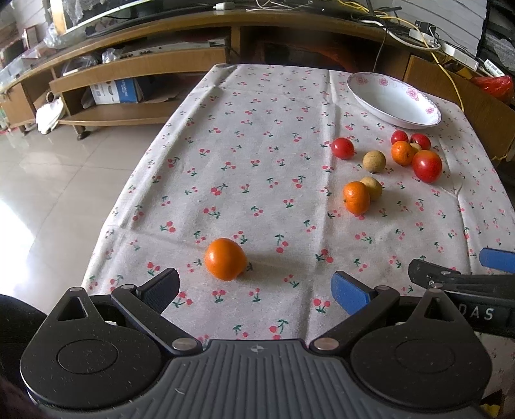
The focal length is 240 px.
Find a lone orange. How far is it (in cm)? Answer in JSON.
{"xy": [225, 263], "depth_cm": 18.0}
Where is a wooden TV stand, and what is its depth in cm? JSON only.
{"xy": [135, 61], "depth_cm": 46.1}
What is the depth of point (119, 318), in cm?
8.0
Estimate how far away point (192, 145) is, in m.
0.295
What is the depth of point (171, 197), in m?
0.249
